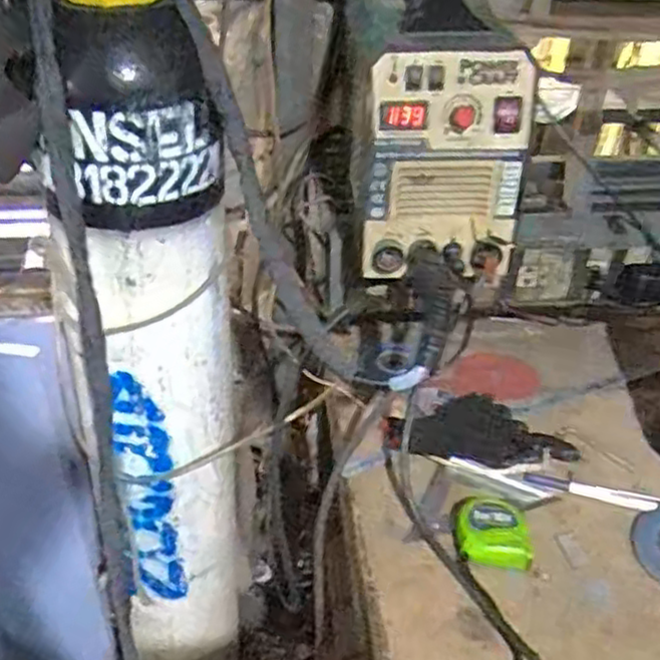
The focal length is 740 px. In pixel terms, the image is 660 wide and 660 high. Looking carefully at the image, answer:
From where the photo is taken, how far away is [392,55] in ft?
2.078

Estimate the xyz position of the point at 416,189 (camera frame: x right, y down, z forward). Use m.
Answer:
(0.084, -0.136, 0.712)

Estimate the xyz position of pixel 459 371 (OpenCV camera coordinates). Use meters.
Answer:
(0.168, 0.053, 0.964)

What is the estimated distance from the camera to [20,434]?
1107 millimetres

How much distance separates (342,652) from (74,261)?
38.73 inches

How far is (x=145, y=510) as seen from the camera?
1061 mm

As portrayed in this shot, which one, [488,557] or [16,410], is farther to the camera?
[16,410]

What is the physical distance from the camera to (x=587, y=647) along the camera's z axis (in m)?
0.653

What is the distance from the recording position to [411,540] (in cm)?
73.5

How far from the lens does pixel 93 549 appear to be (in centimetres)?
116.5

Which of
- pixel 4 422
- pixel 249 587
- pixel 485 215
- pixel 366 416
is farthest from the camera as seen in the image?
pixel 249 587

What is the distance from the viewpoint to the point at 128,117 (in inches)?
28.58

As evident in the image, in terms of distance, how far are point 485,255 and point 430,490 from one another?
0.254 m

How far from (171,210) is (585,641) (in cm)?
57.8

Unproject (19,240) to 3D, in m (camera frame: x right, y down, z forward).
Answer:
(-0.584, -0.169, 1.376)

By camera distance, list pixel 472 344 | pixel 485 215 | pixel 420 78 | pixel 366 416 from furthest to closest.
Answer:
pixel 472 344
pixel 366 416
pixel 485 215
pixel 420 78

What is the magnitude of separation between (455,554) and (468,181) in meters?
0.358

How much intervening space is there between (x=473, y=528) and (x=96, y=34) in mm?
599

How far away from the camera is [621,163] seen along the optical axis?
1.830m

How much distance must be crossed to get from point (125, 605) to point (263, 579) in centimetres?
40.5

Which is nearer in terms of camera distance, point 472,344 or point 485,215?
point 485,215

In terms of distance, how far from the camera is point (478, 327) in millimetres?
1021

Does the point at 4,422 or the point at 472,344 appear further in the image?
the point at 4,422
